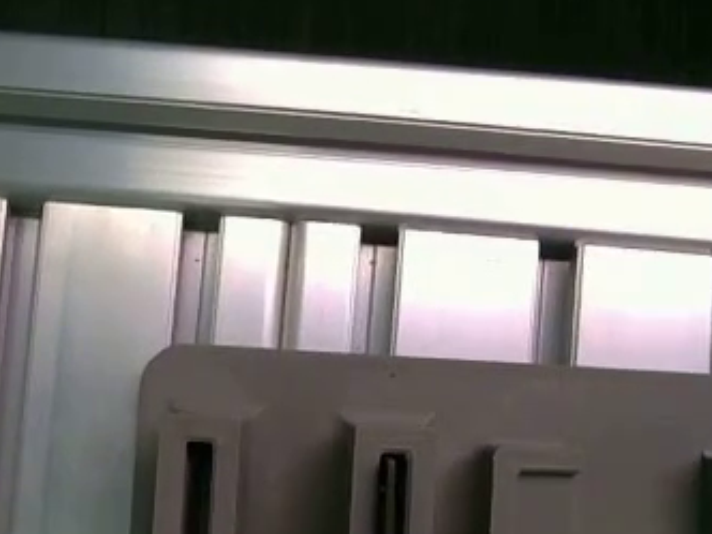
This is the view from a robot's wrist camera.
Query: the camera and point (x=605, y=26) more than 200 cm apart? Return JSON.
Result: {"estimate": false}
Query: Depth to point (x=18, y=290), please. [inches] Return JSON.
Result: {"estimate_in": 7}
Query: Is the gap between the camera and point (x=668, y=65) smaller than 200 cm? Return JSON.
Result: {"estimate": true}
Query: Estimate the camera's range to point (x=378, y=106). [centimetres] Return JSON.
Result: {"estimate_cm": 19}
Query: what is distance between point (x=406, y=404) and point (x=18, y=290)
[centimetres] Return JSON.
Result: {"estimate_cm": 9}
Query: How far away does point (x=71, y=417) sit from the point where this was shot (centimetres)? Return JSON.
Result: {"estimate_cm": 18}
